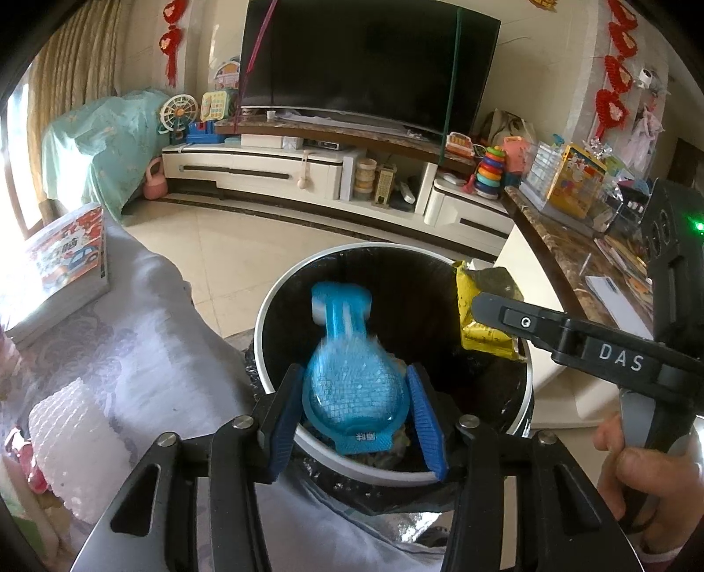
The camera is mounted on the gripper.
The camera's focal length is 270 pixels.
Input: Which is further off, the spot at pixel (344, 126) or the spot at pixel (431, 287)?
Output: The spot at pixel (344, 126).
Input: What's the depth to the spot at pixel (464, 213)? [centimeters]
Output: 101.3 centimeters.
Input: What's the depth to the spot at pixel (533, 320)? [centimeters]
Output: 11.9 centimeters.
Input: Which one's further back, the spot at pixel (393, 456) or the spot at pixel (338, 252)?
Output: The spot at pixel (338, 252).
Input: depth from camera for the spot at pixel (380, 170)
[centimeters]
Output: 103.4 centimeters.
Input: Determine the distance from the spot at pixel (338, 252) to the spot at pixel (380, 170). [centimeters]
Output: 99.2 centimeters.
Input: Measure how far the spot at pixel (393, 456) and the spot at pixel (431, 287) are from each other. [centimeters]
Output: 15.1 centimeters.
